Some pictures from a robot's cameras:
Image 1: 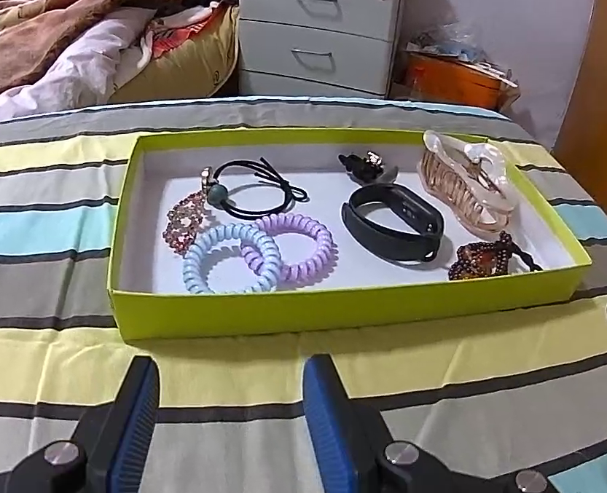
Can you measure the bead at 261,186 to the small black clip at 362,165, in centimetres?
7.3
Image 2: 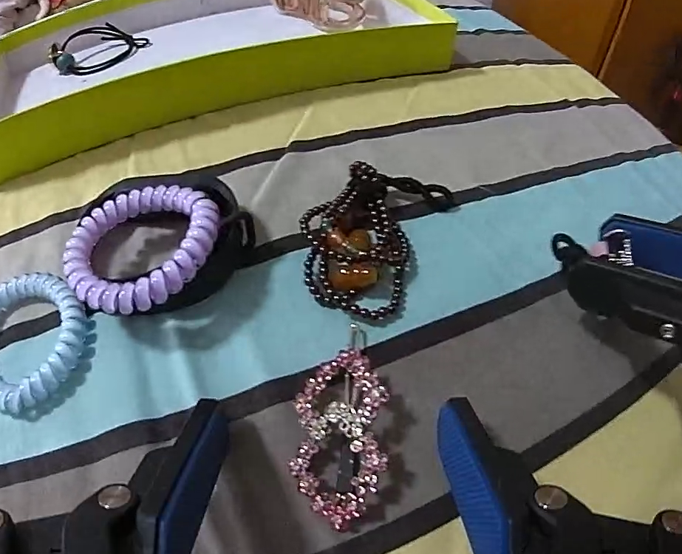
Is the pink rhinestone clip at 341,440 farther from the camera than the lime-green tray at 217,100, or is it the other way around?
lime-green tray
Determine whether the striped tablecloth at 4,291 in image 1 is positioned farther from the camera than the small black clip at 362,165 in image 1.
No
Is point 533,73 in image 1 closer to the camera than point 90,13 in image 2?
No
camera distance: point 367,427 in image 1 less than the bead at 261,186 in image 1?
Yes
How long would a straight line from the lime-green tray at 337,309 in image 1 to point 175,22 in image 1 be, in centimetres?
96.8
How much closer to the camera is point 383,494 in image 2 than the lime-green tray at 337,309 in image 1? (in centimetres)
9.8
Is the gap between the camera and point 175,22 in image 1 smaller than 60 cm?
No
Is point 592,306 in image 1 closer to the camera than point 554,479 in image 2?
No
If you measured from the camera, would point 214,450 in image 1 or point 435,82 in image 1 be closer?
point 214,450 in image 1
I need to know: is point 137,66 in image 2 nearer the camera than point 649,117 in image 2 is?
Yes
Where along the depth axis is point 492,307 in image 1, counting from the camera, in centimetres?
23.8
